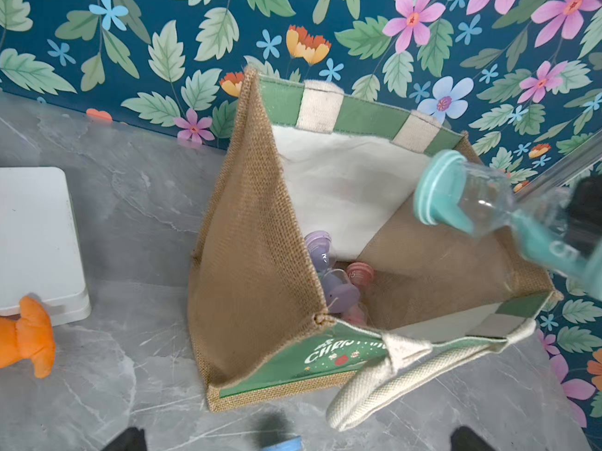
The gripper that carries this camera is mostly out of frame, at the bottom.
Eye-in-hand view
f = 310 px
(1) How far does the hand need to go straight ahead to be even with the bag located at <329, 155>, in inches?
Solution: 10.0 in.
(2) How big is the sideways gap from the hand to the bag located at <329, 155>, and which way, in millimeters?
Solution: Right by 25 mm.
